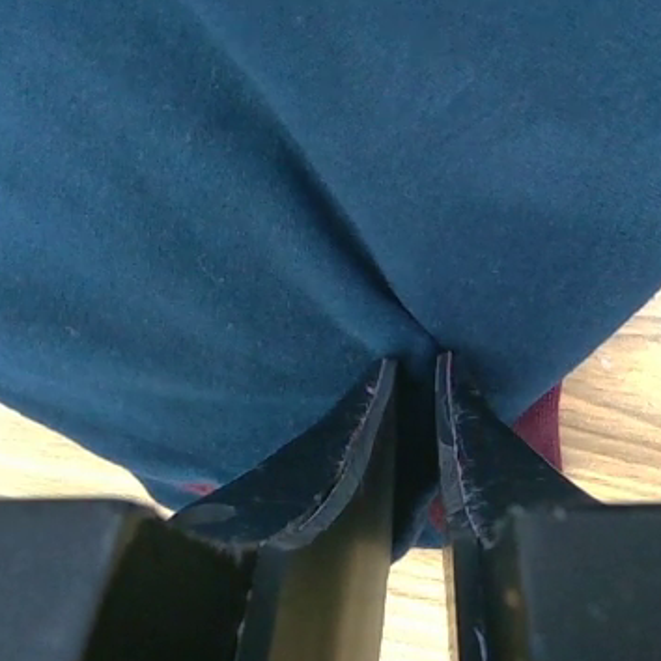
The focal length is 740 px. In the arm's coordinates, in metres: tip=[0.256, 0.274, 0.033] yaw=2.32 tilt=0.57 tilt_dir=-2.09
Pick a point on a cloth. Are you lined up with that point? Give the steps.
Cloth: at (228, 116)
Going straight down, the gripper lands at: (417, 372)
Offset right in the picture ≈ -0.034 m
Offset up in the picture ≈ 0.051 m
Picture right, in the arm's axes = (cos(yaw), sin(yaw)) = (cos(2.32), sin(2.32)) = (-0.681, 0.732)
Picture up, in the arm's axes = (-sin(yaw), cos(yaw)) = (-0.732, -0.681)
Move = offset right × picture right + offset up × picture up = -0.034 × (-0.681, 0.732) + 0.051 × (-0.732, -0.681) = (-0.014, -0.060) m
Target = tip + move = (0.256, 0.274) + (-0.014, -0.060) = (0.242, 0.214) m
Distance to move = √((-0.014)² + (-0.060)²) = 0.062 m
Lined up (within 0.02 m)? 0.062 ≥ 0.02, so no
